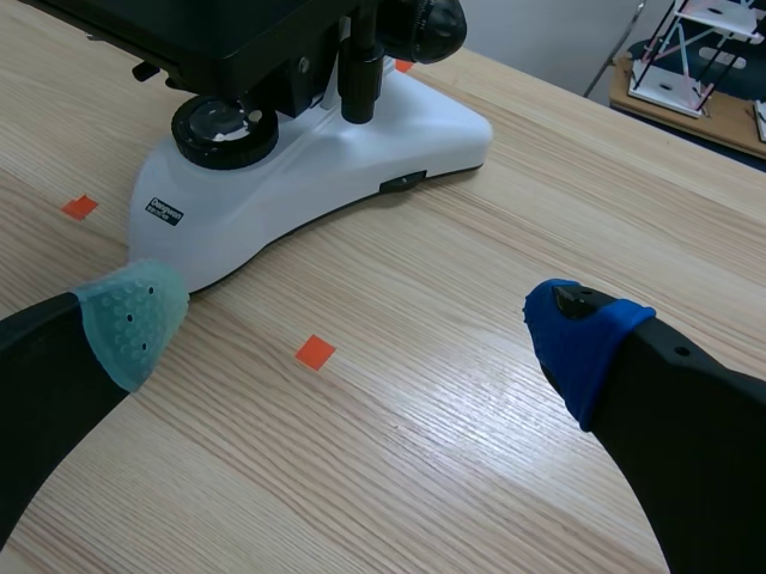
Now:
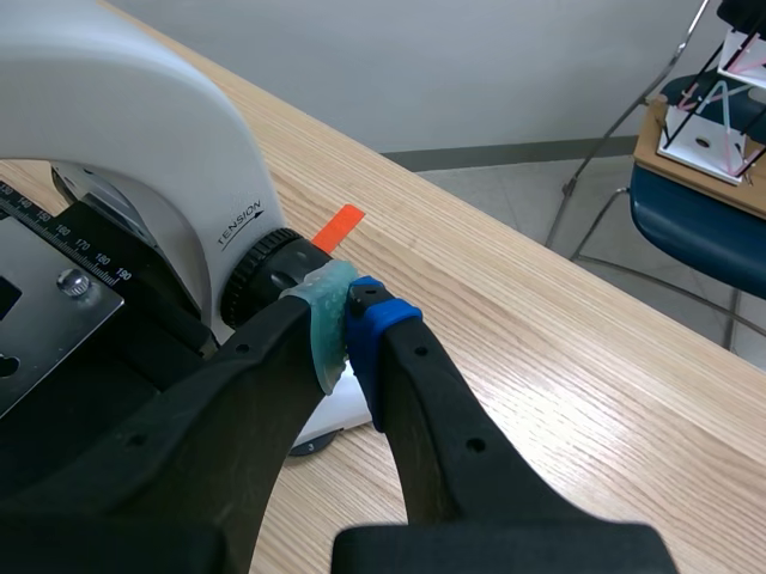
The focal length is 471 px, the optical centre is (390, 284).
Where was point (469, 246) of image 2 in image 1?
[500, 85]
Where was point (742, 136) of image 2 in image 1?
[698, 82]
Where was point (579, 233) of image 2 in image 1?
hidden
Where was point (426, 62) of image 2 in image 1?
hidden
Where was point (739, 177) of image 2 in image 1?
[698, 110]
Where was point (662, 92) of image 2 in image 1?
[627, 50]
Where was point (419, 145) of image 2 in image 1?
hidden
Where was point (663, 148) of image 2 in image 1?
[633, 90]
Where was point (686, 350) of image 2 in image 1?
[678, 149]
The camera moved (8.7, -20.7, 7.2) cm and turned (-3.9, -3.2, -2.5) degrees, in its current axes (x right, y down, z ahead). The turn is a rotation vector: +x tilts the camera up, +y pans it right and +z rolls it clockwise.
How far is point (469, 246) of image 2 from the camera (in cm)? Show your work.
Same point in image 1: (500, 85)
Lens distortion: small
Without the rotation = (500, 85) rotated by (3.9, 3.2, 2.5) degrees = (542, 48)
Parallax in y = 48 - 246 = -198 px
Pixels from centre = 48 - 284 = -236 px
Depth = (focal length * move down - pixels from centre * move ahead) / parallax = (471 * (-20.7) - (-236) * 7.2) / (-198) = (-9749.7 - (-1699.2)) / (-198) = -8050.5 / (-198) = 40.7 cm
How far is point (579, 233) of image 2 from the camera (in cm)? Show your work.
Same point in image 1: hidden, so can't triangulate
Depth: about 135.6 cm
